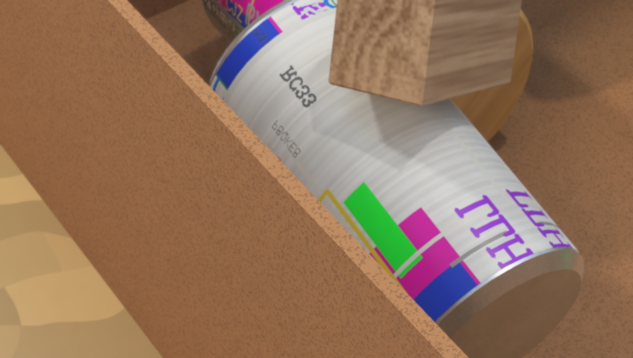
Query: Give the depth of the can near 405,186 relative to the camera.
Result: 45.8 cm
Query: Distance of the surface at 239,341 from the lens?
Result: 45.3 cm
Query: The surface at 195,66 or the surface at 363,165, farther from camera?
Result: the surface at 195,66
Query: Need depth of the surface at 38,173 from the camera.
Result: 59.5 cm
